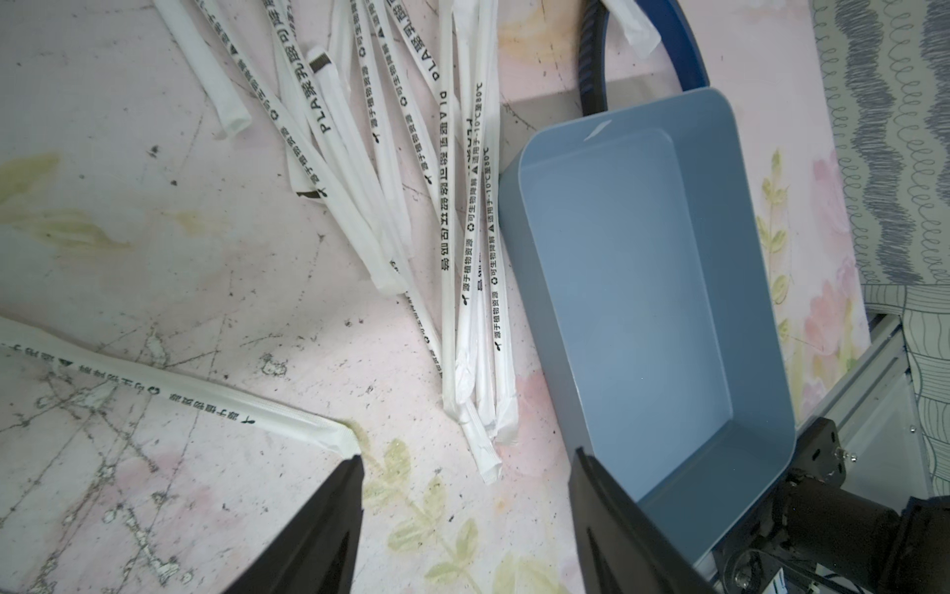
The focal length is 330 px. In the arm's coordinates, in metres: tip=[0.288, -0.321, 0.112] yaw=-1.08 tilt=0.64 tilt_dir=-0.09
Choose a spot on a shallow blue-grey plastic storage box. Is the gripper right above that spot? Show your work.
Shallow blue-grey plastic storage box: pixel (642, 287)
Where the gripper would land: (404, 398)
Gap right in the image ≈ 0.175 m
Gap up in the image ≈ 0.060 m
Image right, in the arm's axes = (cos(yaw), sin(yaw)) = (cos(-1.08), sin(-1.08)) = (0.471, -0.882)
Image up, in the arm's axes = (-sin(yaw), cos(yaw)) = (0.882, 0.471)
Move = gap right × image right + gap up × image up = 0.175 × (0.471, -0.882) + 0.060 × (0.882, 0.471) = (0.135, -0.126) m
Goal = tip + move = (0.288, -0.321) + (0.135, -0.126) = (0.423, -0.447) m
Distance to move = √(0.135² + (-0.126)²) = 0.185 m
Lined up (within 0.02 m)? 0.185 ≥ 0.02, so no
